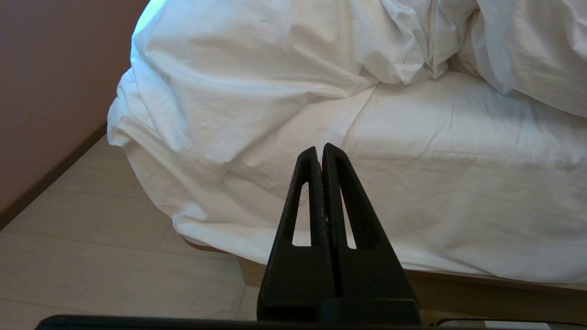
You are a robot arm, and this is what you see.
Tell me the distance from the camera to the duvet @ (239, 69). (Unit: m) Approx. 0.399 m.
Please report the distance between the lens and point (77, 304). (Unit: m) Approx. 0.797 m.
Is it the case that point (252, 252) is closer to the camera than the bed @ (403, 214)? No.
is the camera less than 0.2 m away from point (248, 202) No.
